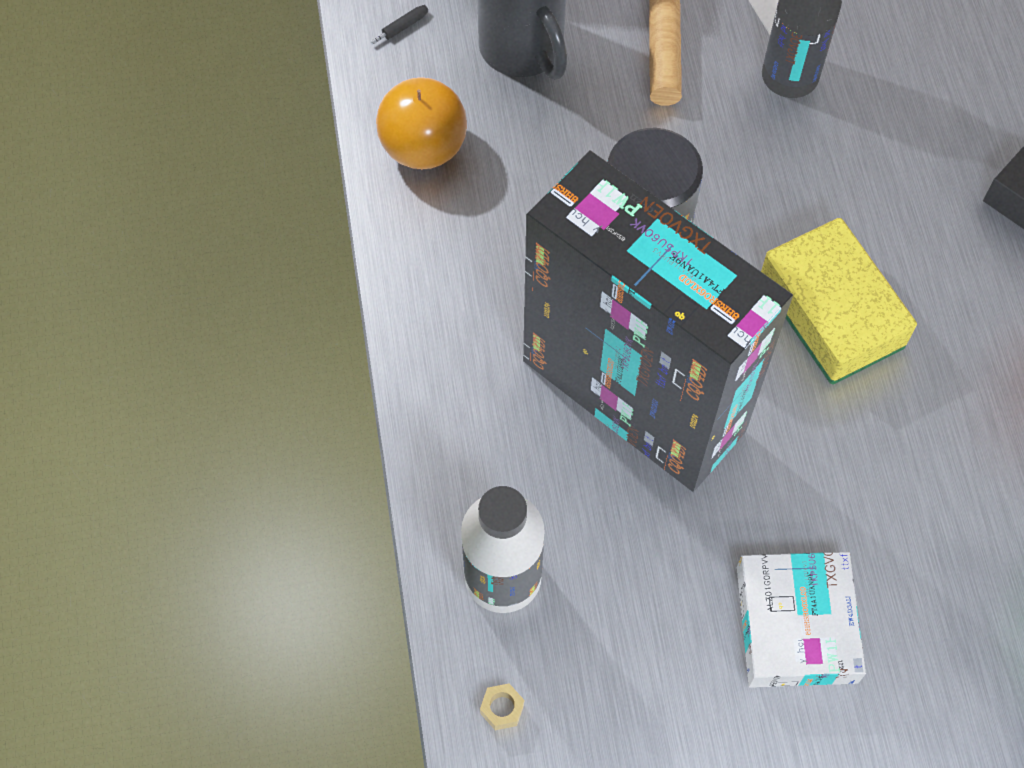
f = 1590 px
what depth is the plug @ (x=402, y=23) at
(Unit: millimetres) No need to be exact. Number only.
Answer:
1278
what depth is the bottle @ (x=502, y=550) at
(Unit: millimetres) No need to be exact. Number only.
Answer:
987
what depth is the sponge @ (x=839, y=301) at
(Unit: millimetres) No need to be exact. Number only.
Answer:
1138
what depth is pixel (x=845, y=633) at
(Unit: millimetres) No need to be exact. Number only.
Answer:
1047
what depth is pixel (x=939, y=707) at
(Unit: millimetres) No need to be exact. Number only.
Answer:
1053
